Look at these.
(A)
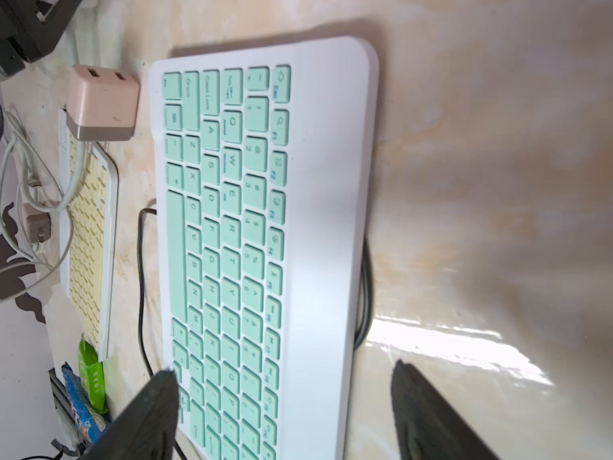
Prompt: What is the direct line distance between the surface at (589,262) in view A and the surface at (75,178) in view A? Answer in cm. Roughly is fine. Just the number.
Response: 41

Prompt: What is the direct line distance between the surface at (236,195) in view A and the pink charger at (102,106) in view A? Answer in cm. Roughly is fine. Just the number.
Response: 13

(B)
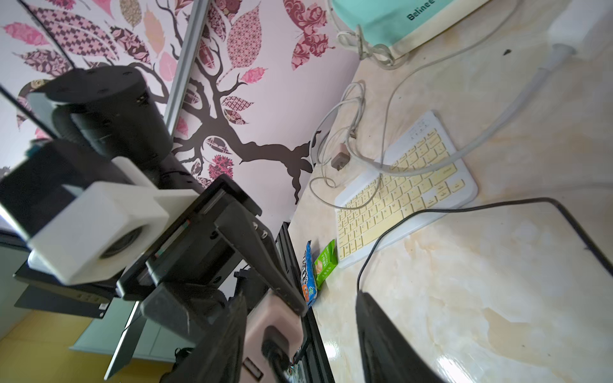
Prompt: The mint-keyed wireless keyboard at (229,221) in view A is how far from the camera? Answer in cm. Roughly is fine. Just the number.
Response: 18

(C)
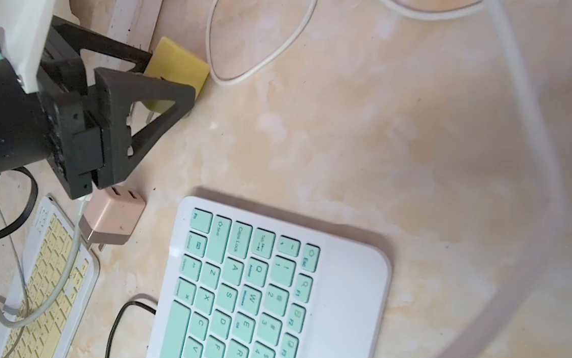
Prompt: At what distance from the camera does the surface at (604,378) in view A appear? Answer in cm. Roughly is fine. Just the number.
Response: 10

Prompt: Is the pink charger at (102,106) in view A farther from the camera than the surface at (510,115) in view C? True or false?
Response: true

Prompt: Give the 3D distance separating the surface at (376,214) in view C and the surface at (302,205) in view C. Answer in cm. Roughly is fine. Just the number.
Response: 4

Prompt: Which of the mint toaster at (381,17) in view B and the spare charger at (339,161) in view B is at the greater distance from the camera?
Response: spare charger

